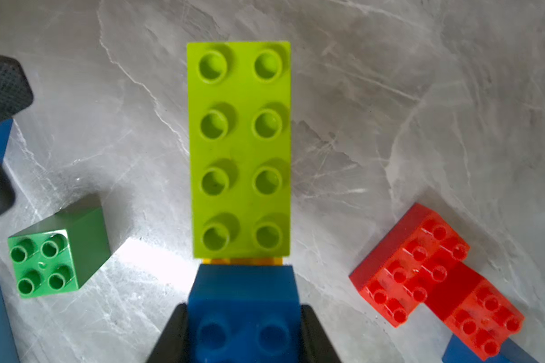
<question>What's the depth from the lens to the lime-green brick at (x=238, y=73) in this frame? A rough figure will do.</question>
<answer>9 cm or so.</answer>
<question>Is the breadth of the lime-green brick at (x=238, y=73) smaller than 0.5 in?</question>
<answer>no</answer>
